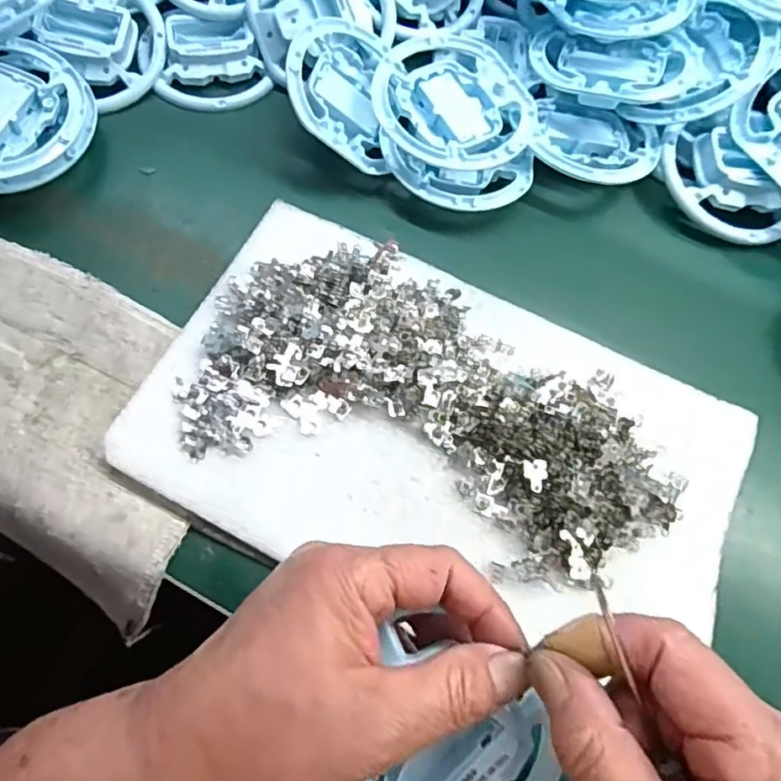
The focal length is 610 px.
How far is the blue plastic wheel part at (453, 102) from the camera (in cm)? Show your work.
Endpoints: (372, 102), (534, 102)
Actual span ~ 10.3 cm
Apparent span = 534 - 372 = 162 px
Depth = focal length * actual span / apparent span = 610 * 10.3 / 162 = 38.8 cm
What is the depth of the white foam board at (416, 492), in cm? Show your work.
Endpoints: (157, 360), (716, 615)
Actual span ~ 32.1 cm
Apparent span = sqrt((716 - 157)**2 + (615 - 360)**2) = 614 px
Depth = focal length * actual span / apparent span = 610 * 32.1 / 614 = 31.9 cm
